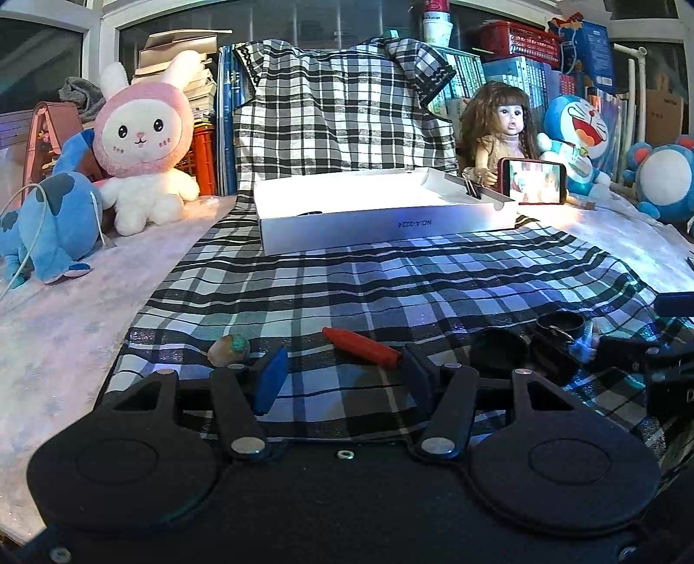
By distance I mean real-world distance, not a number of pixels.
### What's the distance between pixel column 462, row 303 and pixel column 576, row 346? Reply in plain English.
I'd say 3.3 inches.

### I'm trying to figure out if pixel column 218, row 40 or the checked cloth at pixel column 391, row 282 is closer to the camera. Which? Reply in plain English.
The checked cloth at pixel column 391, row 282, I think.

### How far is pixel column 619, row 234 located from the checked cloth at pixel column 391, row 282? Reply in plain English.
15.6 inches

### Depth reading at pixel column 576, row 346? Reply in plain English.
5.7 inches or so.

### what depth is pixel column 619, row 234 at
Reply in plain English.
Depth: 13.8 inches.

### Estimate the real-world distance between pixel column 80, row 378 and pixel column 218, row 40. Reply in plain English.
Looks like 24.4 inches.

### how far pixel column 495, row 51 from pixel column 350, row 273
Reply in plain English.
It comes to 29.5 inches.

